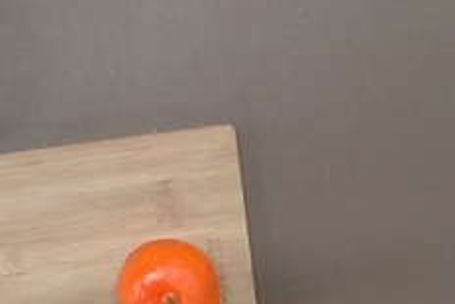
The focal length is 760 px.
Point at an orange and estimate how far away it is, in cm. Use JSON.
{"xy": [167, 283], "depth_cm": 52.2}
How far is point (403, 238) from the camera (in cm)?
58.8
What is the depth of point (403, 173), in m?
0.58
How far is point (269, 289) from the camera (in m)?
0.59
